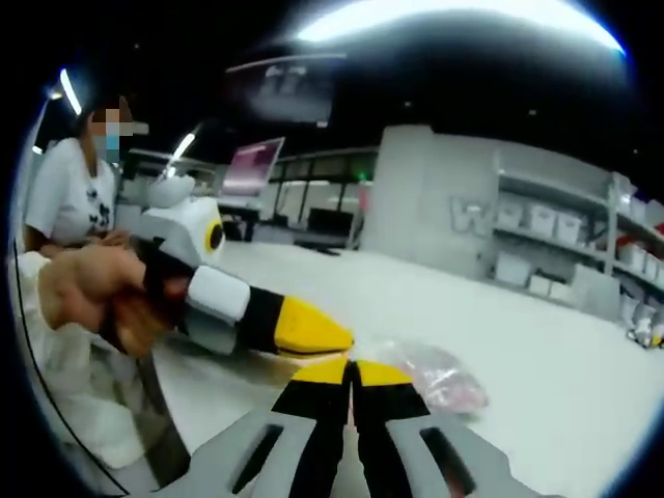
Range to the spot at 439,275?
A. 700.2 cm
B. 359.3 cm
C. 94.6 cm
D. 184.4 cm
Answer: C. 94.6 cm
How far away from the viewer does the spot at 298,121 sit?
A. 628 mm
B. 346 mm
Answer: A. 628 mm
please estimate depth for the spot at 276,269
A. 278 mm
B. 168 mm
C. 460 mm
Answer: C. 460 mm
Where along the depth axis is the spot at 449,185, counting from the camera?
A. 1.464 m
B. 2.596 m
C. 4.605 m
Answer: B. 2.596 m
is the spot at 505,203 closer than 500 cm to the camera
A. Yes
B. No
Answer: A. Yes
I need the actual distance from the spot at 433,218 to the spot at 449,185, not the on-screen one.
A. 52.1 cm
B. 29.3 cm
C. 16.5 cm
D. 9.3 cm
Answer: A. 52.1 cm
